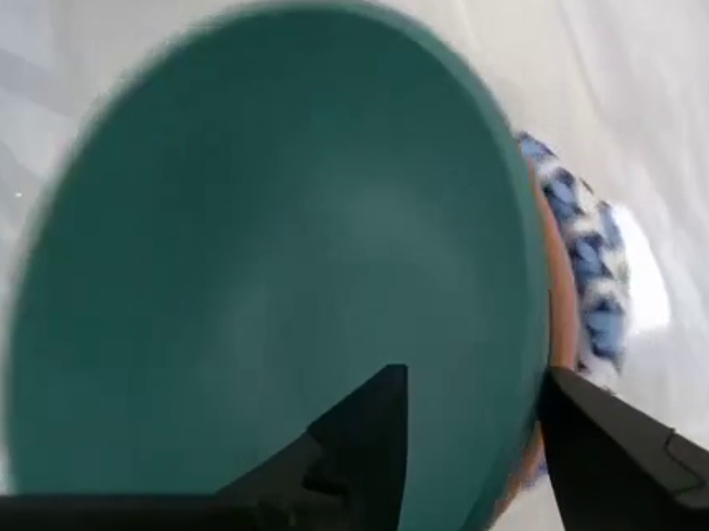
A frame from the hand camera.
Figure out if the end effector must move up or down in its own image frame to point at the green bowl seen at (x=287, y=245).
Answer:
up
If we only count the gripper's forward direction, how far is the green bowl seen at (x=287, y=245) from the fingertips? Measure in centimeters.
Answer:
7.7
Operator check: the green bowl seen at (x=287, y=245) left or right of TCP?
Answer:
left
